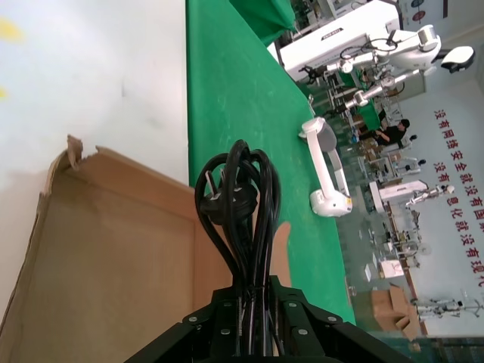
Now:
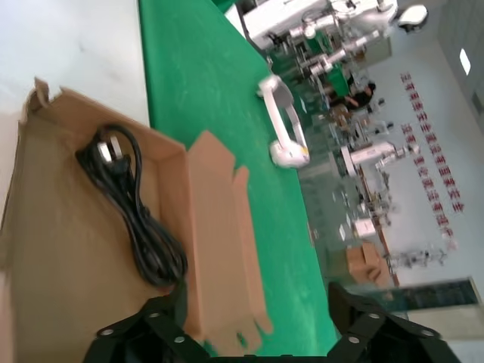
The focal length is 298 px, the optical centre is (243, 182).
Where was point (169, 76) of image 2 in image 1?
[213, 119]
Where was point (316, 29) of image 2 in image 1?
[354, 66]
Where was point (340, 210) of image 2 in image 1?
[366, 249]
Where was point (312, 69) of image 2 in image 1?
[347, 104]
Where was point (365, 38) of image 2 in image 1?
[405, 76]
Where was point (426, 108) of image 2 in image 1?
[461, 147]
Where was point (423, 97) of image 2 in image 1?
[458, 135]
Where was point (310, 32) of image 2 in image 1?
[348, 69]
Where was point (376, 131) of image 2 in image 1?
[407, 168]
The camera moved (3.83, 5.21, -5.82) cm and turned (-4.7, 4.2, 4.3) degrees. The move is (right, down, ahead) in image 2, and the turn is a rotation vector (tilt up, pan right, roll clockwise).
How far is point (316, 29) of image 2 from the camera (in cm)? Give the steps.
Same point in image 1: (354, 66)
Lens distortion: small
Without the rotation = (354, 66) rotated by (4.7, -4.2, -4.3) degrees = (323, 33)
Disparity in x = 323 - 316 = 7 px, too small to triangulate
Depth by eye ~ 228.5 cm
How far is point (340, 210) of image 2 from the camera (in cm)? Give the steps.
Same point in image 1: (366, 249)
Lens distortion: small
Without the rotation = (366, 249) rotated by (4.7, -4.2, -4.3) degrees = (343, 214)
Disparity in y = 214 - 210 = 4 px, too small to triangulate
Depth by eye ~ 489.5 cm
